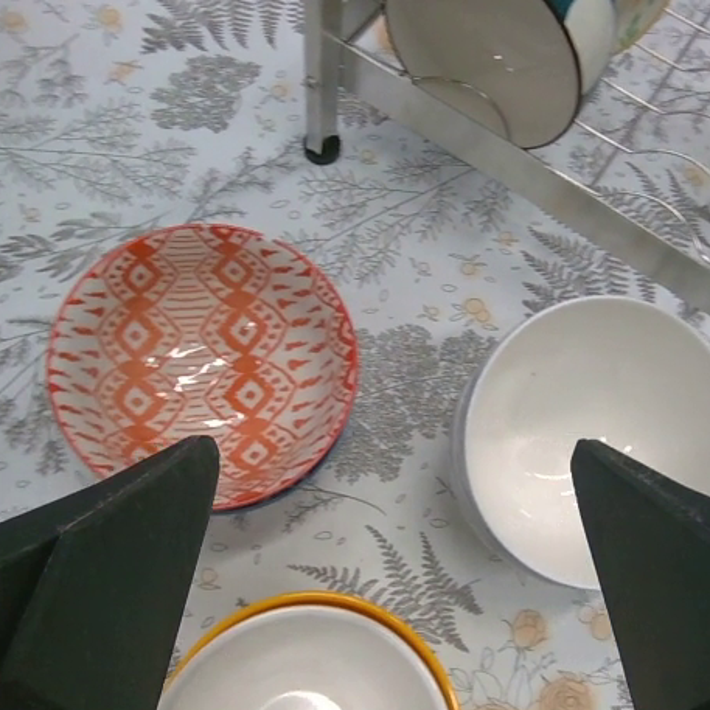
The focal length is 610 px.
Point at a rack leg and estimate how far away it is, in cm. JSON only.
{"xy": [316, 24], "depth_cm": 27.4}
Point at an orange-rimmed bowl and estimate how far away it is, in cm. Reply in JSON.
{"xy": [316, 667], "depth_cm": 25.6}
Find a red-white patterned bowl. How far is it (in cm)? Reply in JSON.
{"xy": [202, 330], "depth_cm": 28.2}
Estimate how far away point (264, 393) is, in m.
0.282
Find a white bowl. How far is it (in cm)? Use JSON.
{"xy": [617, 372], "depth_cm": 27.7}
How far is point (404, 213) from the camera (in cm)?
36.7
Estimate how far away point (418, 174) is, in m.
0.377
